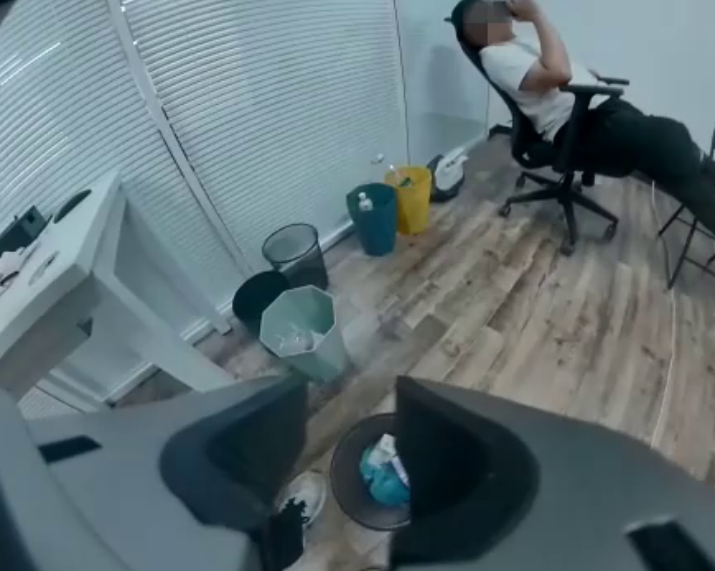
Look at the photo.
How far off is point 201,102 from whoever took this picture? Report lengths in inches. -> 21.6
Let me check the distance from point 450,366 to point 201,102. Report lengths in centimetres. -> 112.8
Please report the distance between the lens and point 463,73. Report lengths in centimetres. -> 116.8
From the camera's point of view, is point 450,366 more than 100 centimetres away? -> No
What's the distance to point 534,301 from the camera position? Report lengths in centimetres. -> 84.0
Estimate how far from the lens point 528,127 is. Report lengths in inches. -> 34.4
